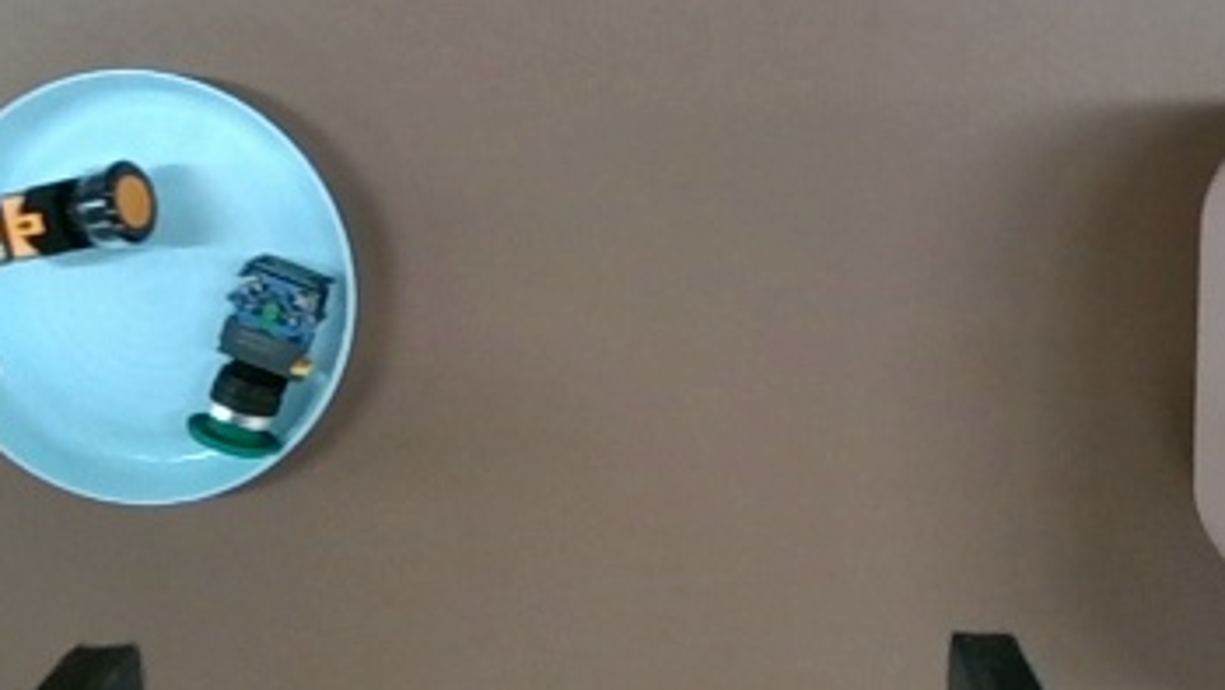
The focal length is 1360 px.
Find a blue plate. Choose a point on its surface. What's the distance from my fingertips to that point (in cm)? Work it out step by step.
Where the fingertips would meet: at (556, 664), depth ≈ 16.4 cm
Blue plate: at (82, 362), depth ≈ 59.0 cm
Ahead = object depth - fingertip depth = 59.0 - 16.4 = 42.6 cm
Right of the fingertips ≈ -23.4 cm
Down from the fingertips ≈ 3.0 cm
Total distance = √(ahead² + right² + down²) = √(42.6² + (-23.4)² + 3.0²) = 48.7 cm
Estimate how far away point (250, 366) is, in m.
0.557
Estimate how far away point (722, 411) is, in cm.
58.2
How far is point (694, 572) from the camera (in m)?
0.590
